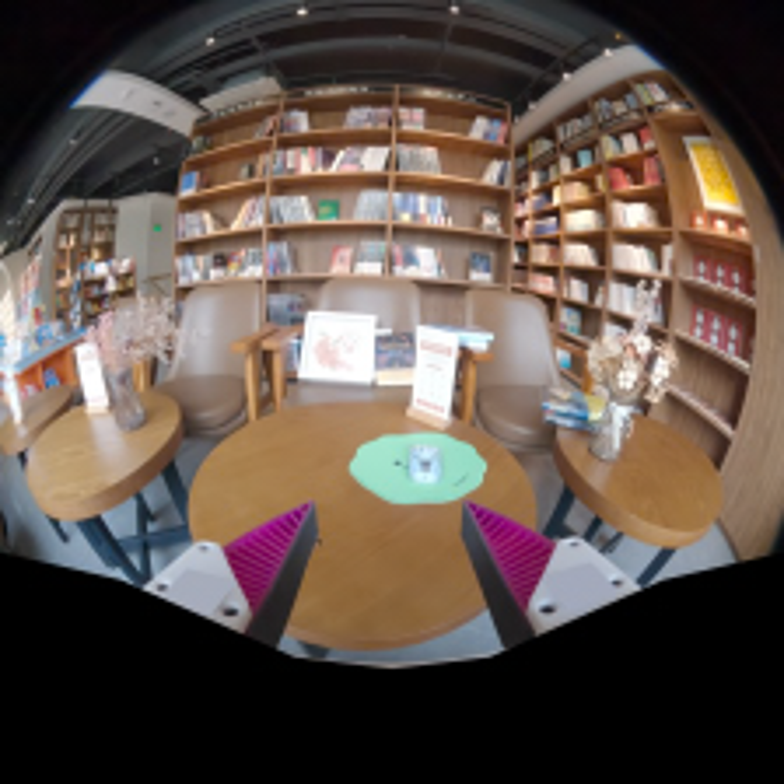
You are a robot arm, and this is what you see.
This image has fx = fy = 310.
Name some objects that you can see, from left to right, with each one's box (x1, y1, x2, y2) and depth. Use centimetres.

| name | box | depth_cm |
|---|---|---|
| brown leather chair | [158, 284, 273, 438] | 123.3 |
| round wooden side table | [189, 402, 536, 651] | 33.2 |
| brown leather chair | [287, 276, 420, 406] | 129.1 |
| framed picture | [298, 312, 378, 385] | 121.4 |
| book | [315, 200, 340, 220] | 197.1 |
| book | [329, 245, 354, 273] | 217.5 |
| green placemat | [350, 430, 486, 504] | 55.6 |
| white sign card | [406, 326, 458, 427] | 67.4 |
| brown leather chair | [466, 290, 560, 452] | 127.7 |
| book | [469, 252, 494, 284] | 212.2 |
| glass vase | [588, 399, 640, 462] | 53.4 |

